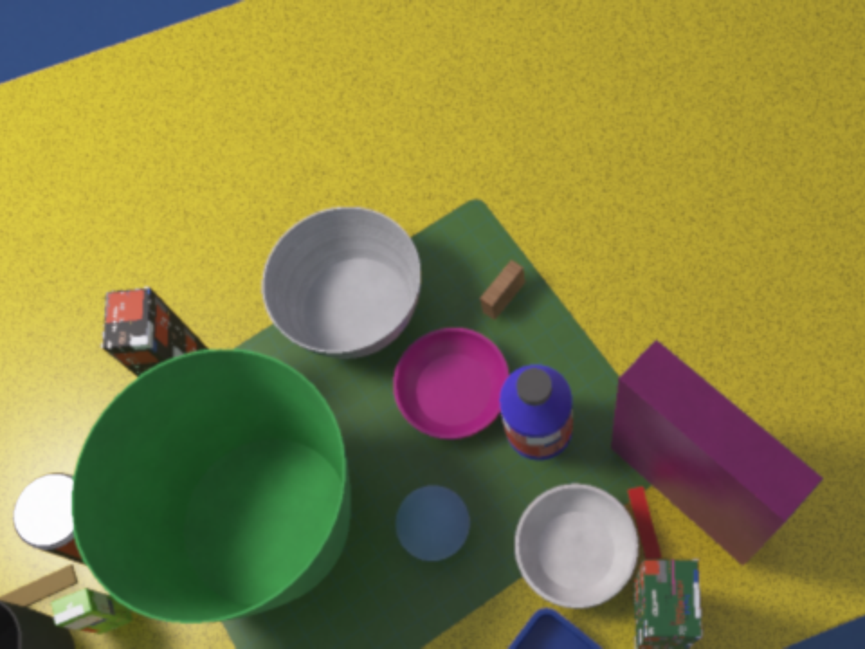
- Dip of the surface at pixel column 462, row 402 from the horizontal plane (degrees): 0
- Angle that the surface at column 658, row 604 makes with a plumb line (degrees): 90
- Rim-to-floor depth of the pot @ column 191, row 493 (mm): 165
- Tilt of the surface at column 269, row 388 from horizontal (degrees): 80
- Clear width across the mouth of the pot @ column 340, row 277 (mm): 150
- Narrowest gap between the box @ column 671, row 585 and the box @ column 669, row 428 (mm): 51
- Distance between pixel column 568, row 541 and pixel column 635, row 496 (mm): 75
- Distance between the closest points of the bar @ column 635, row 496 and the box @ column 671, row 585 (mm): 21
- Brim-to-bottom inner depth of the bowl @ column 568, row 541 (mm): 30
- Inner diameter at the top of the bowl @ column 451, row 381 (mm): 105
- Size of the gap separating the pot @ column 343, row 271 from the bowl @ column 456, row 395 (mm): 15
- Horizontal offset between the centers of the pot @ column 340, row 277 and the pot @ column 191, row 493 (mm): 230
